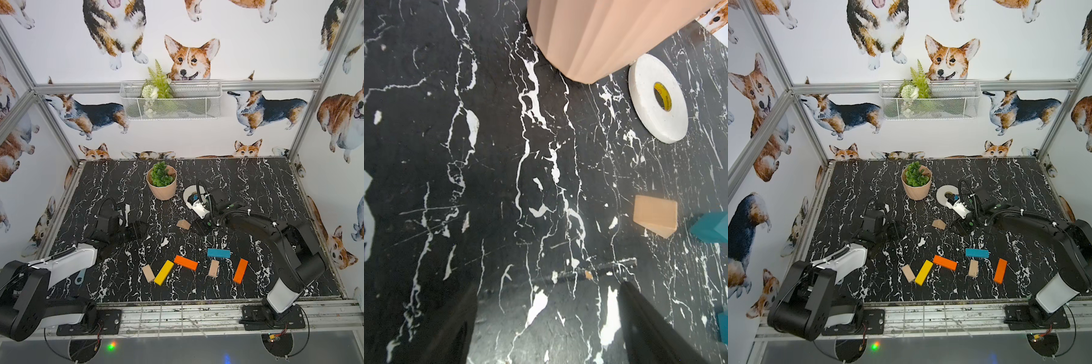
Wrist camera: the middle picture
Input: What is the depth gap between the gripper fingertips and the wood triangle near (654, 214), along the approach direction only, in cm? Round it. Write numbers in words.
Output: eleven centimetres
Input: sideways offset the wood triangle near (654, 214) vs gripper
Use cm. Round it. Write numbers in words.
Output: right by eleven centimetres
